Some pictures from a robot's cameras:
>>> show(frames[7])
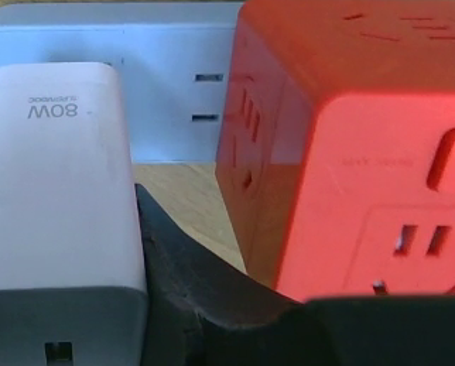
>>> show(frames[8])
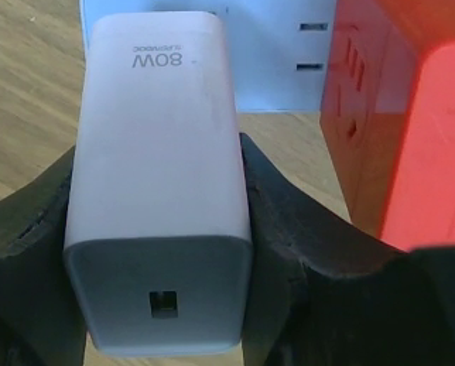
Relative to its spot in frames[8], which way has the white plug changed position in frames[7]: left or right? Left
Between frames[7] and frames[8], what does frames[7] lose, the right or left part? Left
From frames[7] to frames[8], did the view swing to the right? No
